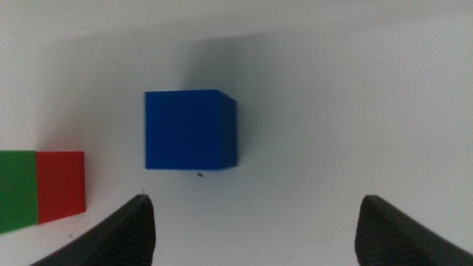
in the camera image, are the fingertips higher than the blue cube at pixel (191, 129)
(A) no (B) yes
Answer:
A
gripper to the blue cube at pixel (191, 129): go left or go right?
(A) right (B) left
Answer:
B
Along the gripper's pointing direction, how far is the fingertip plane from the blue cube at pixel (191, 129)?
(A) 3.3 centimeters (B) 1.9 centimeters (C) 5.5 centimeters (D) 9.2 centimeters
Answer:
D
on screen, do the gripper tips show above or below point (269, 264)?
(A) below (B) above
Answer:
B
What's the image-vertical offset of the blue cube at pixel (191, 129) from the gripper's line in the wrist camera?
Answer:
0.4 centimeters up
